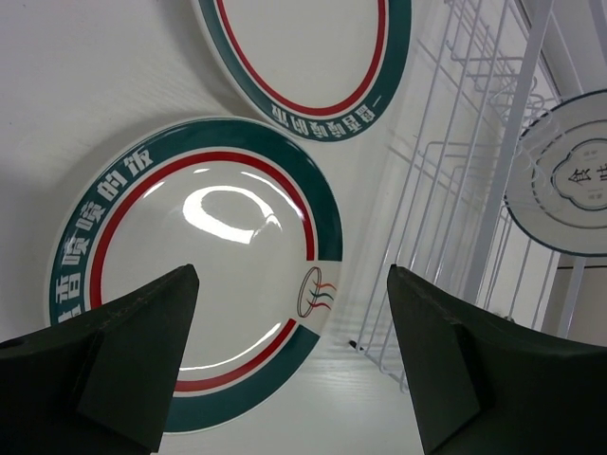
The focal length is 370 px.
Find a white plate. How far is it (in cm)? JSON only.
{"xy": [557, 184], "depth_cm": 44.0}
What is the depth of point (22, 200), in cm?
17.2
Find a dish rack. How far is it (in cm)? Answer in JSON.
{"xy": [456, 144], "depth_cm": 43.2}
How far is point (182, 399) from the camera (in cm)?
23.1
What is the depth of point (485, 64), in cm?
45.8
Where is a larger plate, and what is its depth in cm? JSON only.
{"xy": [218, 194], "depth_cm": 23.7}
